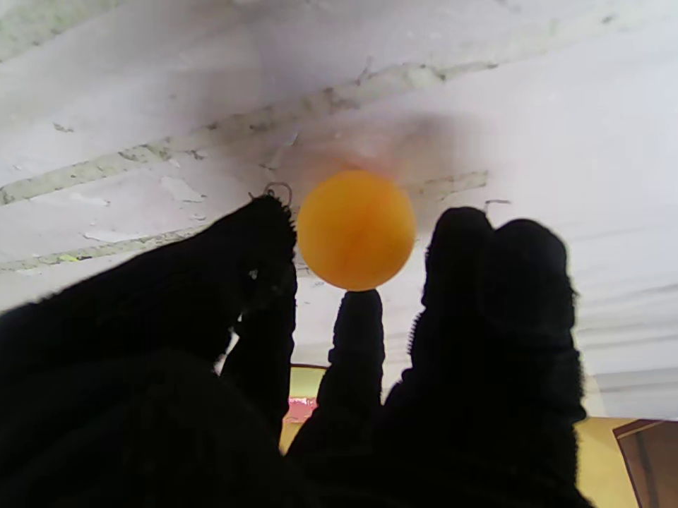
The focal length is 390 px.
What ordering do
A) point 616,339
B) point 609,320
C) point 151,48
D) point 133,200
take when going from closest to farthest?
1. point 151,48
2. point 133,200
3. point 609,320
4. point 616,339

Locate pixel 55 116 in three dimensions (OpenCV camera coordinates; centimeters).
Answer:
(-8.8, -4.3, 11.2)

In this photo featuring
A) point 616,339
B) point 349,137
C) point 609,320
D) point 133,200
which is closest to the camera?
point 349,137

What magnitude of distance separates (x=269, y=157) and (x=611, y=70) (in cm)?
9.8

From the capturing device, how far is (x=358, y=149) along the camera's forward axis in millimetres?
128

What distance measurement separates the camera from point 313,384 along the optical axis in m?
0.32

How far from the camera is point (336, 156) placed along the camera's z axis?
0.426ft

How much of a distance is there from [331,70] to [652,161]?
4.37 inches

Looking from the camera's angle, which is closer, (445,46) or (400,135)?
(445,46)

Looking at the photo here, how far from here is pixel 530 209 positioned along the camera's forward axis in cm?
15.5

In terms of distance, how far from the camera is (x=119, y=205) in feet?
0.48

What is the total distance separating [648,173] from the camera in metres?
0.14

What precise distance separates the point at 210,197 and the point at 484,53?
0.10 metres

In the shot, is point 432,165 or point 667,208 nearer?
point 432,165

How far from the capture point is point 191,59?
99 millimetres

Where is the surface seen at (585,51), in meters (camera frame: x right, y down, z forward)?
(0.062, -0.051, 0.103)

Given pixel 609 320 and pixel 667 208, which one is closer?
pixel 667 208

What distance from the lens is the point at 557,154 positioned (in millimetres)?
132

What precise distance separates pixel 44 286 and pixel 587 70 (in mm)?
262

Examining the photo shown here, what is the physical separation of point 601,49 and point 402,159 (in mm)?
56

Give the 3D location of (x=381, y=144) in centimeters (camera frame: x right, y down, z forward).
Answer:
(1.3, -3.5, 12.6)

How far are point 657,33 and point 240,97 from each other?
0.11 m

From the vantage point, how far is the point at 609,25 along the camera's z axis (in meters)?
0.10
